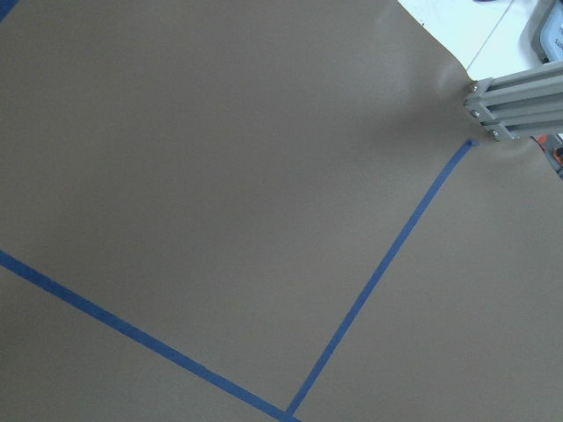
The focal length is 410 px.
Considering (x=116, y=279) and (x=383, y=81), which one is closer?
(x=116, y=279)

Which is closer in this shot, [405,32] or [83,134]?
[83,134]

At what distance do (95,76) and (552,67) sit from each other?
0.383 meters

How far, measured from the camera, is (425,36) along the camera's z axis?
0.414m

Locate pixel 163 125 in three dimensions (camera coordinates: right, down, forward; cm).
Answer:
(-10.1, -7.5, 34.7)

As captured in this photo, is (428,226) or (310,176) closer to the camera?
(310,176)

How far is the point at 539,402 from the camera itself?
515 mm

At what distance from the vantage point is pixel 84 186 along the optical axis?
0.332 metres

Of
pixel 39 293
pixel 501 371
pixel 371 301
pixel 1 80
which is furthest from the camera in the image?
pixel 501 371

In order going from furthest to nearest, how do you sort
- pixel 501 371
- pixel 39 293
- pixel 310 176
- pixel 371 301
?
pixel 501 371
pixel 371 301
pixel 310 176
pixel 39 293

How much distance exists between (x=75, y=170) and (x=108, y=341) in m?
0.146

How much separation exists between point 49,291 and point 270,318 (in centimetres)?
19.1

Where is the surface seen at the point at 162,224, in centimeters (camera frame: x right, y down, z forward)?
(-10.3, 1.0, 35.4)

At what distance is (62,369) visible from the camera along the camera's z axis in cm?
33.9

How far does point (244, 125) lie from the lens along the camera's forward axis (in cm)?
36.8

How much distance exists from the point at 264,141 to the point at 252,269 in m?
0.119

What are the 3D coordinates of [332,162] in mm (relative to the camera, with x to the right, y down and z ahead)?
(49, -50, 397)

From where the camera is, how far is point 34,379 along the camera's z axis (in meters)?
0.333

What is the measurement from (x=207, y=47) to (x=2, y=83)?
16.0 centimetres

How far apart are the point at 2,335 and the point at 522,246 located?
532 mm

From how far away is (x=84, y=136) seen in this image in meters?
0.329

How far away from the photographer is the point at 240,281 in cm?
38.0

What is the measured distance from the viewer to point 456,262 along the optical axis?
454mm
